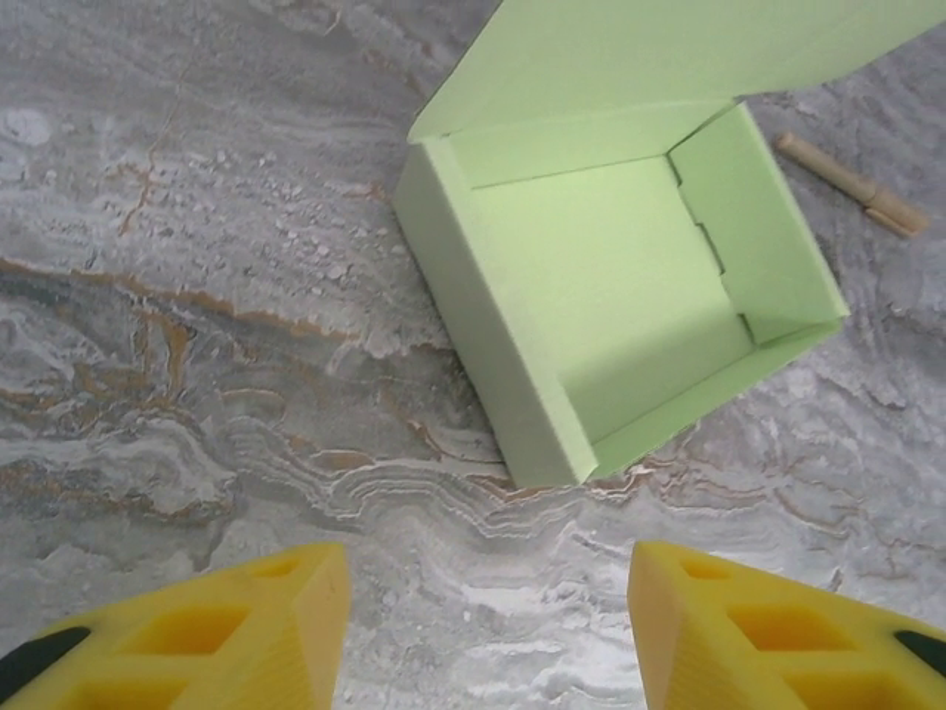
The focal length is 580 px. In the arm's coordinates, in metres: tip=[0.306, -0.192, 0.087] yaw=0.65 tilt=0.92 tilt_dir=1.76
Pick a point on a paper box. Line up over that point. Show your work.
Paper box: at (615, 250)
Going straight down, the gripper lands at: (350, 570)
Gap right in the picture ≈ 0.100 m
Gap up in the picture ≈ 0.121 m
Picture right, in the arm's axes = (cos(yaw), sin(yaw)) = (cos(0.65), sin(0.65)) = (0.796, 0.605)
Picture up, in the arm's axes = (-sin(yaw), cos(yaw)) = (-0.605, 0.796)
Move = gap right × picture right + gap up × picture up = 0.100 × (0.796, 0.605) + 0.121 × (-0.605, 0.796) = (0.006, 0.157) m
Goal = tip + move = (0.306, -0.192) + (0.006, 0.157) = (0.312, -0.035) m
Distance to move = √(0.006² + 0.157²) = 0.157 m
Lined up before the move (within 0.02 m)? 0.157 ≥ 0.02, so no
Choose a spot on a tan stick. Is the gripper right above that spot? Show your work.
Tan stick: at (884, 207)
Going straight down, the gripper lands at: (350, 570)
Gap right in the picture ≈ 0.316 m
Gap up in the picture ≈ 0.207 m
Picture right, in the arm's axes = (cos(yaw), sin(yaw)) = (cos(0.65), sin(0.65)) = (0.796, 0.605)
Picture up, in the arm's axes = (-sin(yaw), cos(yaw)) = (-0.605, 0.796)
Move = gap right × picture right + gap up × picture up = 0.316 × (0.796, 0.605) + 0.207 × (-0.605, 0.796) = (0.126, 0.356) m
Goal = tip + move = (0.306, -0.192) + (0.126, 0.356) = (0.432, 0.164) m
Distance to move = √(0.126² + 0.356²) = 0.378 m
Lined up (within 0.02 m)? 0.378 ≥ 0.02, so no
